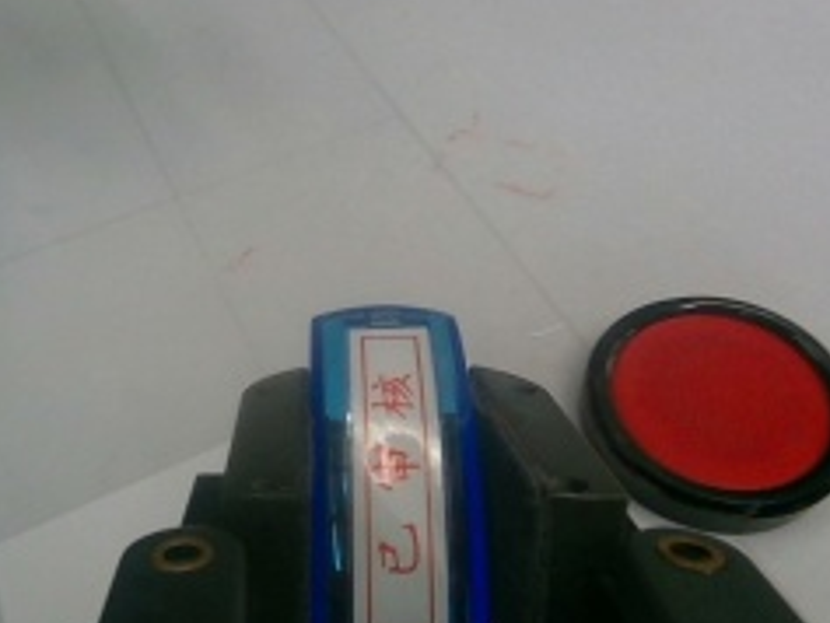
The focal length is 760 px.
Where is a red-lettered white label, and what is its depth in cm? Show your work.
Pixel: (400, 572)
Endpoints: (351, 490), (439, 488)
Size in pixels = sqrt((439 - 351)**2 + (490 - 488)**2) = 88 px
Physical size ~ 1.0 cm
Distance = focal length * physical size / size in pixels = 760 * 1.0 / 88 = 8.6 cm
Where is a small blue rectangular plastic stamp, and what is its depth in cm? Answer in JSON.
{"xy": [397, 488], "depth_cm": 8.9}
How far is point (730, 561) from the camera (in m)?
0.070
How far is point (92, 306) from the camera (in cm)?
25.5
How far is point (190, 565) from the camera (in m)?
0.070
